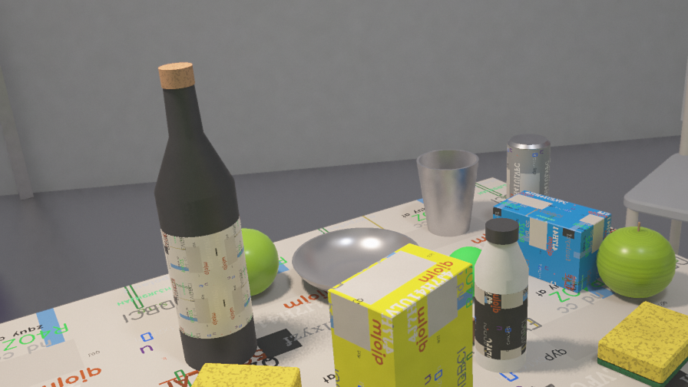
how far apart the bottle near x=202, y=234 and the spot at x=256, y=344
No need to be exact. 153 millimetres
What distance is the spot at x=256, y=344 from the camera at? No need to be exact. 742 millimetres
For this image, determine the depth of the bottle near x=202, y=234. No need to be exact. 655 millimetres
Please tell me the depth of the box near x=557, y=237 as seen from the camera. No need to be exact. 797 millimetres
Looking at this photo, what's the depth of the bowl near x=344, y=254? No need to be exact. 913 millimetres
Roughly how far is the spot at x=675, y=171 from the box near x=557, y=237 in the actual scene? No need to be exact. 1304 millimetres
Could you estimate how far the spot at x=675, y=171 is from the camera? No need to be exact. 1920 millimetres
